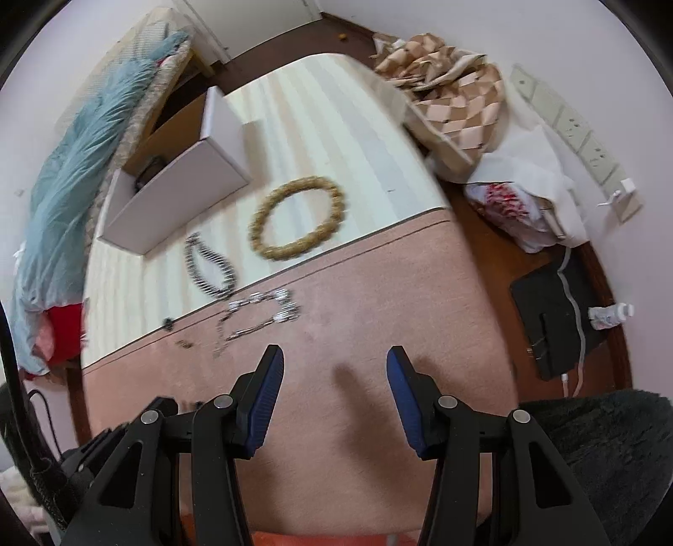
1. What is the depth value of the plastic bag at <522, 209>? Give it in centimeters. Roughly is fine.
Approximately 40 cm.
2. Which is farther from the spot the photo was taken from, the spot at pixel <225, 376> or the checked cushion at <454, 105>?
Looks like the checked cushion at <454, 105>.
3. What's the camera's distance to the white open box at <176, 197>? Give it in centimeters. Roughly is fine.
About 21 cm.
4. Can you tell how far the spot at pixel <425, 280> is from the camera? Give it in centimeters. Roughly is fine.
Close to 16 cm.
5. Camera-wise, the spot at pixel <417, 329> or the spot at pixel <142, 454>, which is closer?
The spot at pixel <142, 454>.
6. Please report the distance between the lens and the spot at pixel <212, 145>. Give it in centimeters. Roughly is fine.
I'd estimate 17 cm.
